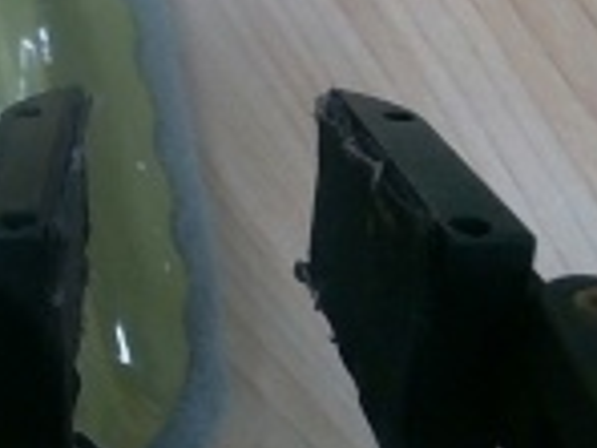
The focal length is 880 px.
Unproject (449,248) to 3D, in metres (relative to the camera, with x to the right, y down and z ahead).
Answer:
(0.012, 0.002, 0.078)

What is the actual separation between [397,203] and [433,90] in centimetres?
13.5

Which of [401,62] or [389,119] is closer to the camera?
[389,119]

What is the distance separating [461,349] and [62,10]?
98 millimetres

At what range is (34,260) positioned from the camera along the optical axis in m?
0.074

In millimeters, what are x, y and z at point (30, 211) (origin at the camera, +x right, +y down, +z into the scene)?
(-24, -1, 76)

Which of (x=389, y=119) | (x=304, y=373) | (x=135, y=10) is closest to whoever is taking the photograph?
(x=389, y=119)

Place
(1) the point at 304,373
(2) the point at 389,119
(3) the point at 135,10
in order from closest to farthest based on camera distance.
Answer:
1. (2) the point at 389,119
2. (3) the point at 135,10
3. (1) the point at 304,373

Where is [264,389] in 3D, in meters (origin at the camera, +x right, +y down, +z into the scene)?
(-0.008, 0.036, 0.198)

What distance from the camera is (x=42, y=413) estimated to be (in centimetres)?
7.9

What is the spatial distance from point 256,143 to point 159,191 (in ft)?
0.128

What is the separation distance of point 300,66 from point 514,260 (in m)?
0.132

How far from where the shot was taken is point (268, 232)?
7.87 inches

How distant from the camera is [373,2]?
8.27 inches

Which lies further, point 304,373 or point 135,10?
point 304,373

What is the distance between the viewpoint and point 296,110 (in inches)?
7.99

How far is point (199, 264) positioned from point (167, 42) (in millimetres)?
44

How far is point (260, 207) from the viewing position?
0.655 feet

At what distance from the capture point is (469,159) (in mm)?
217

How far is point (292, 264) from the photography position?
20.2 cm

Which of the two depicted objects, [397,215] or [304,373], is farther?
[304,373]

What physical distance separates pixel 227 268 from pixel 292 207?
0.020 m

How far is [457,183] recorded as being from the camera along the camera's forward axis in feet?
0.283
